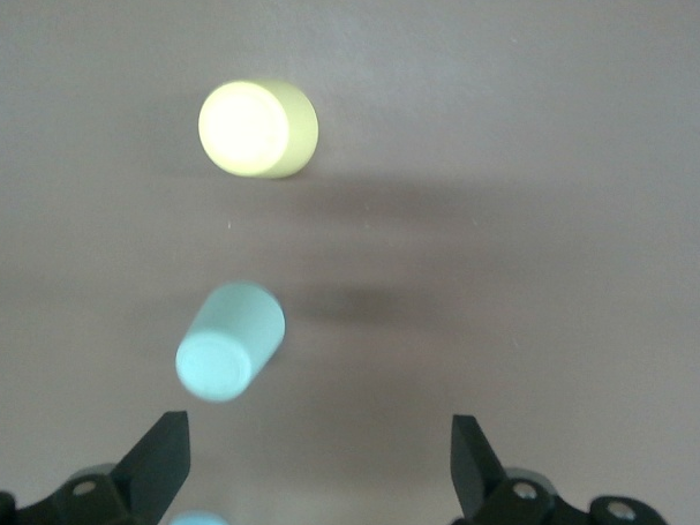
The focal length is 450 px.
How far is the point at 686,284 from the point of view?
14.57 inches

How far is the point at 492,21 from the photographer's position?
32.3cm

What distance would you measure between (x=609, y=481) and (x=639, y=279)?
20.8 cm

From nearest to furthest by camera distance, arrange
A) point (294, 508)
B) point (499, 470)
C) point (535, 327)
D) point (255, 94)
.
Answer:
point (499, 470) < point (255, 94) < point (535, 327) < point (294, 508)

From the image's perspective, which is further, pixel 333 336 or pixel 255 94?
pixel 333 336

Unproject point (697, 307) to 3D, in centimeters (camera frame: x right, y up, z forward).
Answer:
(29.7, -3.9, 37.5)

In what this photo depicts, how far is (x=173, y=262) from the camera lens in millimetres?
387

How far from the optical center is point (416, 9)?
1.061 feet

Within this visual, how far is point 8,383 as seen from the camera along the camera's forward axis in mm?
429

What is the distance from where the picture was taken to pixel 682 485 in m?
0.426

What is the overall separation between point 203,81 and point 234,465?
1.171 feet

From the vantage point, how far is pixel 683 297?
0.373m

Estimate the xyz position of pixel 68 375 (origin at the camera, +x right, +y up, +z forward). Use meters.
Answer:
(-0.268, -0.108, 0.424)

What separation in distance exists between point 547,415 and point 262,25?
1.356 ft

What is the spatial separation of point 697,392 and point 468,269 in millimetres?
243

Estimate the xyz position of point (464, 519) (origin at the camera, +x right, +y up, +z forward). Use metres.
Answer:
(0.023, -0.052, 0.090)

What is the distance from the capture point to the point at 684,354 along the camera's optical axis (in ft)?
1.272

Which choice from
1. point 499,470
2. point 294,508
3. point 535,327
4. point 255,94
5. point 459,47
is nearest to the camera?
point 499,470

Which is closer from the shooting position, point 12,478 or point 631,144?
point 631,144

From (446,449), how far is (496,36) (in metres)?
0.362

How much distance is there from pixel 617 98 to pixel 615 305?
6.66 inches

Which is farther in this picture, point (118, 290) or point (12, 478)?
point (12, 478)

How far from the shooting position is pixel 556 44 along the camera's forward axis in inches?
12.80
